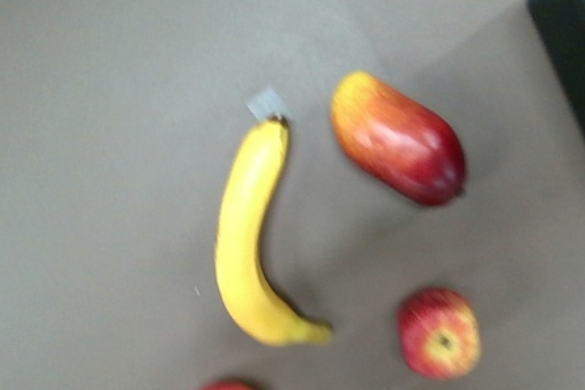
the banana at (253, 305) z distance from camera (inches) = 16
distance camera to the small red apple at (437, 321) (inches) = 16
